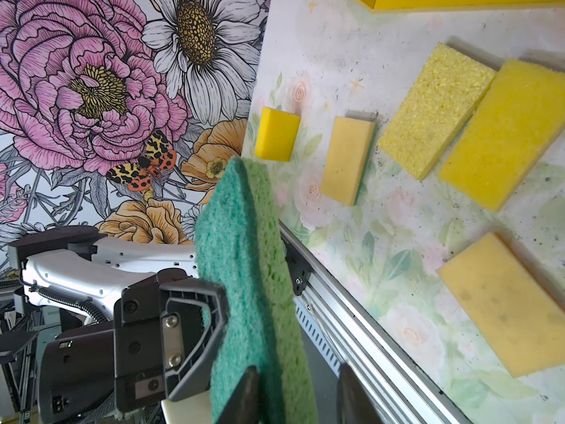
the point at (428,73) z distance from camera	30.5 cm
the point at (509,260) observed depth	23.8 cm
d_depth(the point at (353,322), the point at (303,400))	33.5 cm
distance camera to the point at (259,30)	65.3 cm
